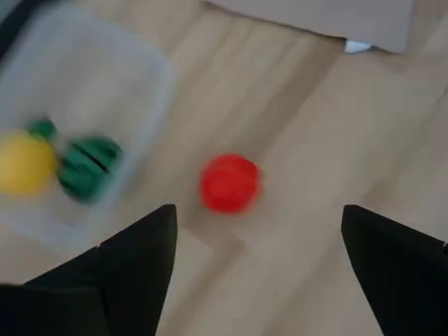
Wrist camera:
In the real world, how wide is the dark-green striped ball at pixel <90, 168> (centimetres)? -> 4.4
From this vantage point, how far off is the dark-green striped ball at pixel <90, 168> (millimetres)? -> 272
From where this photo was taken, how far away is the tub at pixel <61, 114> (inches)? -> 12.5
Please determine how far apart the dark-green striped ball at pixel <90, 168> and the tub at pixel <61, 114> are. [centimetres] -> 8.6
